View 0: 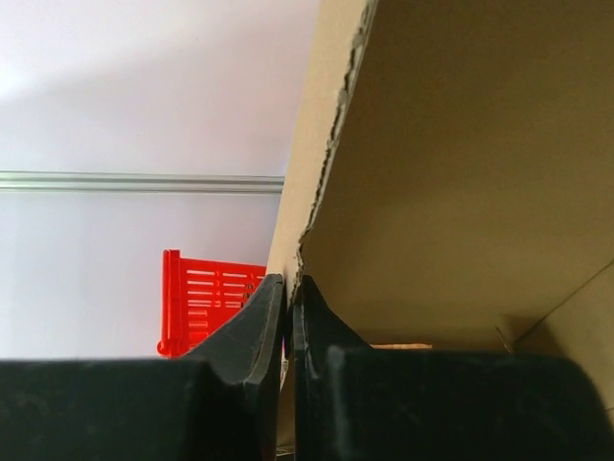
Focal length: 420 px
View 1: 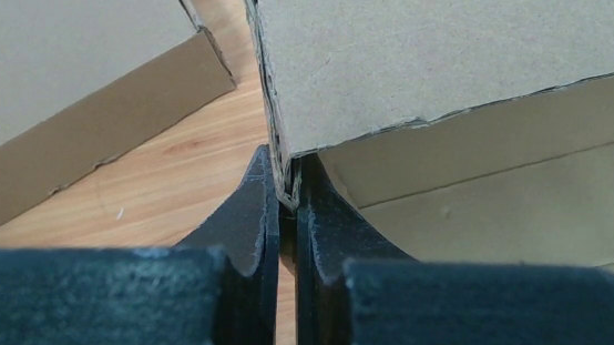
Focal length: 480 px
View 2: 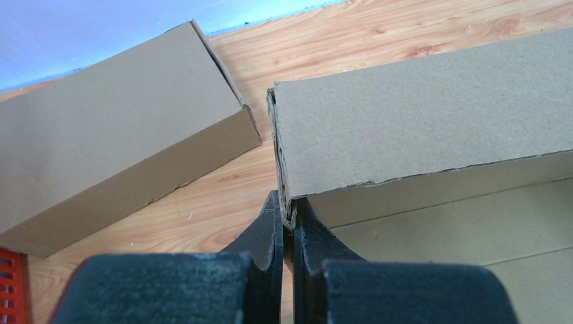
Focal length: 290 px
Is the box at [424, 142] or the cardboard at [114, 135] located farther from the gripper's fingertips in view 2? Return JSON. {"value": "cardboard"}
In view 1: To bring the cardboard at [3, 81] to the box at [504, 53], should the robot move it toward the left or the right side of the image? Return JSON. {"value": "right"}
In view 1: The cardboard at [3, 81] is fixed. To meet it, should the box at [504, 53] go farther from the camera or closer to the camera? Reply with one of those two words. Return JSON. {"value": "farther"}
